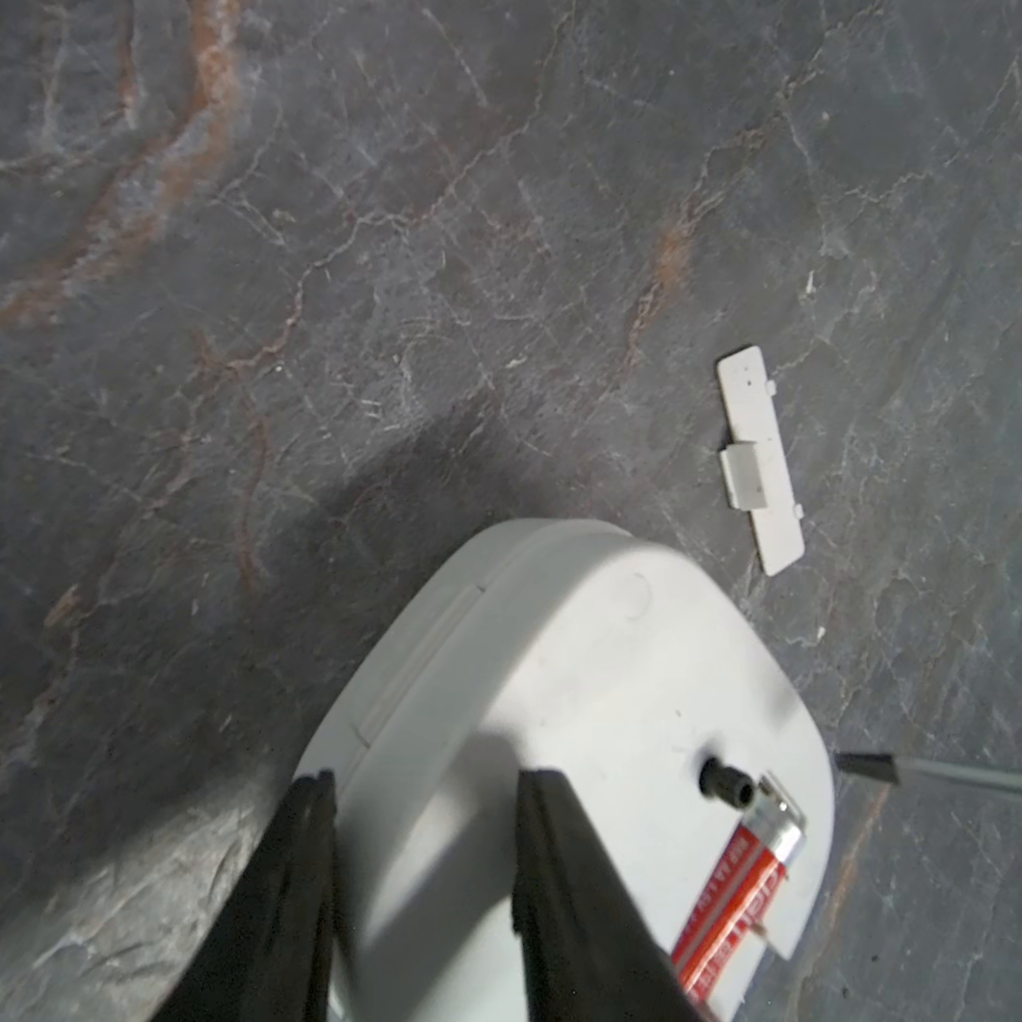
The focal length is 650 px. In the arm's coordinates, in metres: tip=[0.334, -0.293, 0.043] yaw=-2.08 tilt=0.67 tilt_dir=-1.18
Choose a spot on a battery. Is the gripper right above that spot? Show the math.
Battery: at (771, 826)
Where the gripper would land: (417, 817)
Error right in the picture: about 0.075 m
Error up in the picture: about -0.017 m
Picture right, in the arm's axes = (cos(yaw), sin(yaw)) = (cos(-2.08), sin(-2.08)) = (-0.487, -0.873)
Picture up, in the arm's axes = (-sin(yaw), cos(yaw)) = (0.873, -0.487)
Move = error right * picture right + error up * picture up = 0.075 * (-0.487, -0.873) + (-0.017) * (0.873, -0.487) = (-0.051, -0.057) m
Goal = tip + move = (0.334, -0.293) + (-0.051, -0.057) = (0.283, -0.350) m
Distance to move = sqrt((-0.051)^2 + (-0.057)^2) = 0.076 m
Lined up (within 0.02 m)? 0.076 >= 0.02, so no
